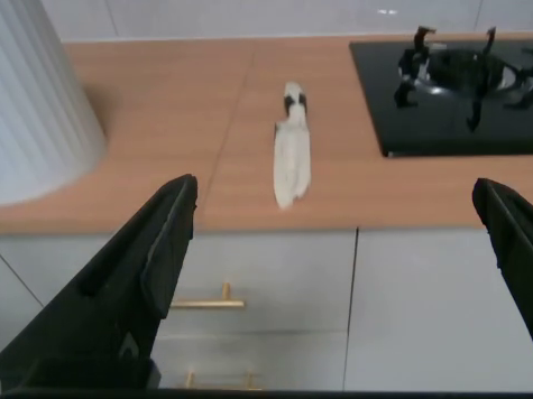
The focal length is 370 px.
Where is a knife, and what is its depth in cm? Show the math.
Pixel: (292, 163)
Endpoints: (274, 145), (310, 145)
Apparent size = 310 - 274 = 36 px
Real size ≈ 4.1 cm
Depth = focal length · real size / apparent size = 370 · 4.1 / 36 = 42.1 cm
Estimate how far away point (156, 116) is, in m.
0.494
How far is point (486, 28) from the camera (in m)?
0.813
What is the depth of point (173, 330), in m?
0.541
